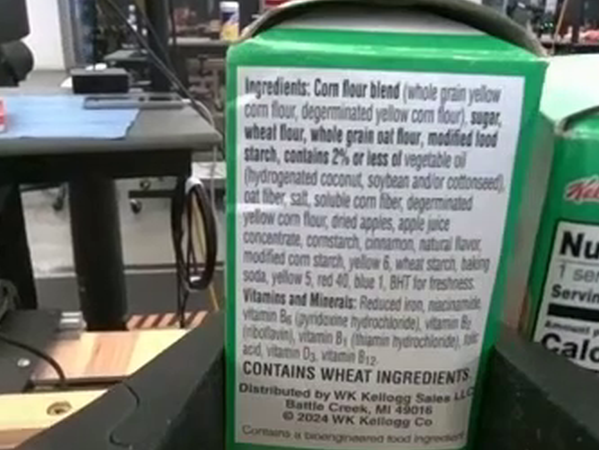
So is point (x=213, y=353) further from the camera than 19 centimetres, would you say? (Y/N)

N.

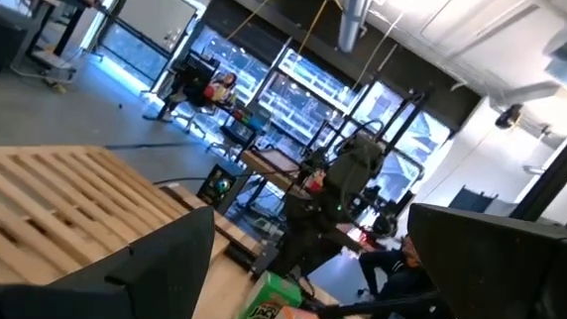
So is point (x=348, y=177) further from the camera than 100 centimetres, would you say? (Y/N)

N.

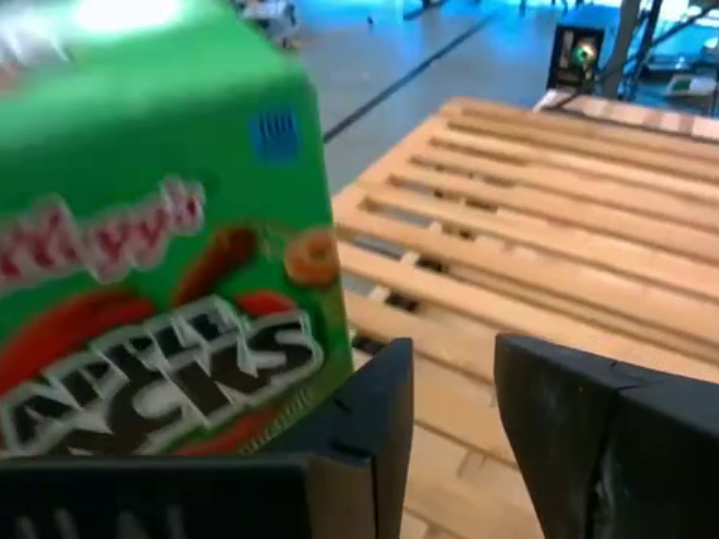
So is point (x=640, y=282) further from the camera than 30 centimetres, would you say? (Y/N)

N.

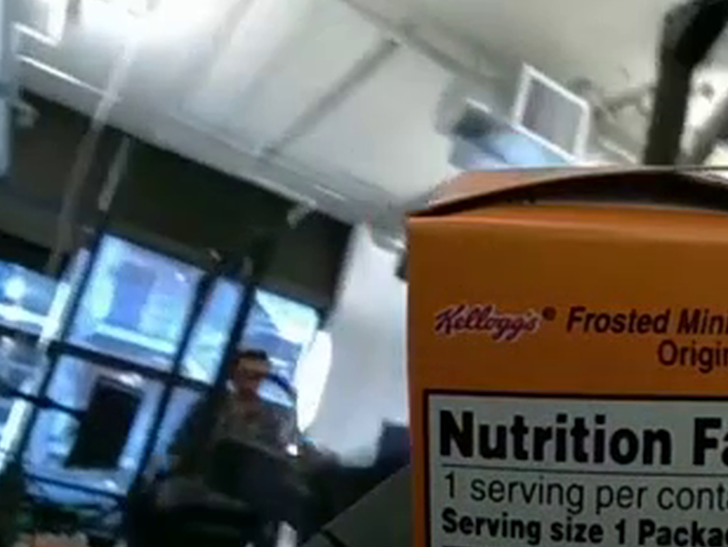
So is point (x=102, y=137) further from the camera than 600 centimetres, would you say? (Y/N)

N.

